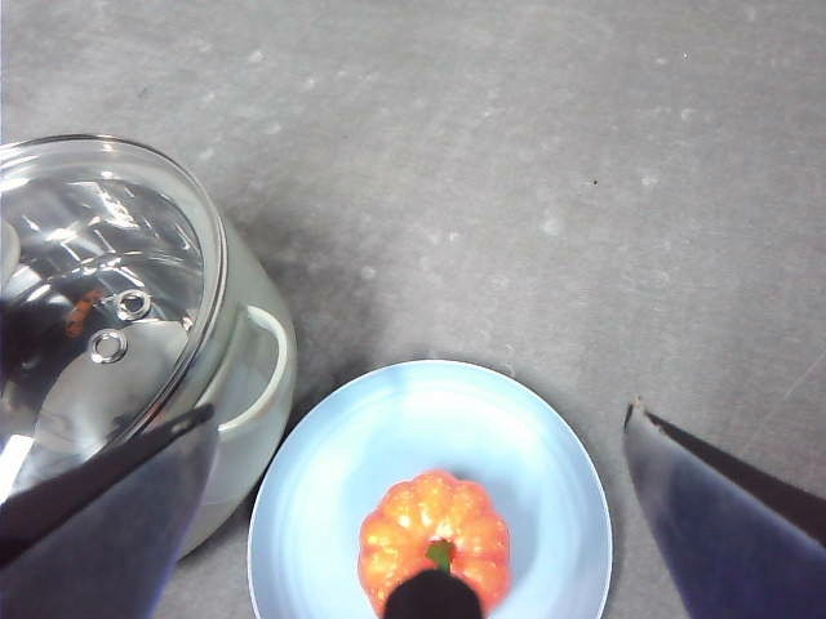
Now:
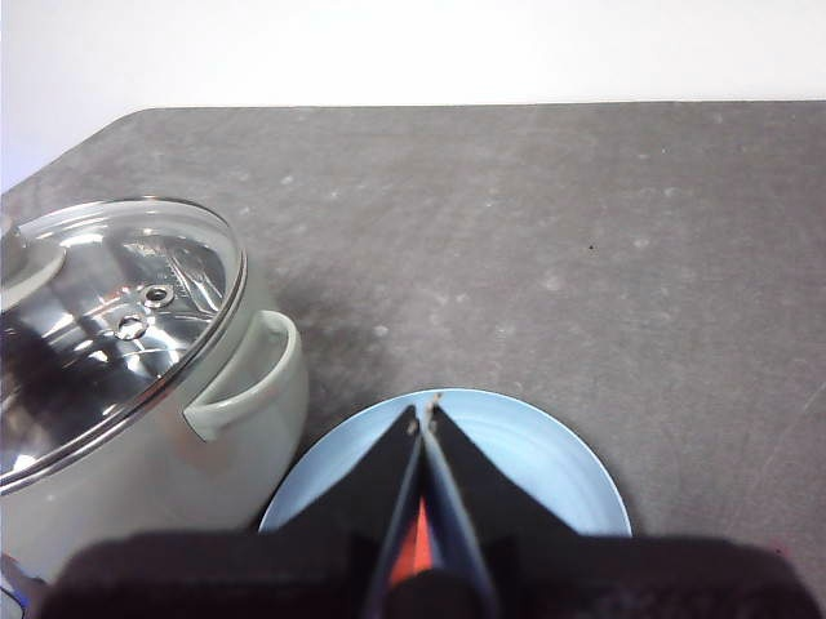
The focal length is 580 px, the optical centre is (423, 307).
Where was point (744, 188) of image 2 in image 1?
[766, 117]
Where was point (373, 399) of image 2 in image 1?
[362, 357]
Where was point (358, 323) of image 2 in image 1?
[343, 261]
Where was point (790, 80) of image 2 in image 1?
out of view
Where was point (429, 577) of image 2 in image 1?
on the gripper
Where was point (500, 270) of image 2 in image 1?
[496, 204]
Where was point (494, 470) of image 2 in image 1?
on the gripper
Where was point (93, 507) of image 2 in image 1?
hidden
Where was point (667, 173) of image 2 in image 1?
[687, 87]
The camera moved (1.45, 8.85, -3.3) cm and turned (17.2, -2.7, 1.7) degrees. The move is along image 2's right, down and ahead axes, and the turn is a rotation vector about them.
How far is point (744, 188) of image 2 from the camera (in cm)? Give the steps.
In image 1: (766, 117)
Lens distortion: small
With the camera's turn undone = (766, 117) rotated by (-17.2, 2.7, -1.7) degrees = (781, 285)
Disparity in y = 285 − 188 = 97 px
Pixels from centre = 285 − 307 = -22 px
Depth = (focal length × move down − pixels from centre × move ahead) / disparity = (580 × 8.85 − (-22) × (-3.3)) / 97 = (5133 − 72.6) / 97 = 5060.4 / 97 = 52.2 cm
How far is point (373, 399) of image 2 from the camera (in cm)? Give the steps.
In image 1: (362, 357)
Lens distortion: small
With the camera's turn undone = (362, 357) rotated by (-17.2, 2.7, -1.7) degrees = (391, 544)
Disparity in y = 544 − 399 = 145 px
Pixels from centre = 544 − 307 = 237 px
Depth = (focal length × move down − pixels from centre × move ahead) / disparity = (580 × 8.85 − 237 × (-3.3)) / 145 = (5133 − (-782.1)) / 145 = 5915.1 / 145 = 40.8 cm
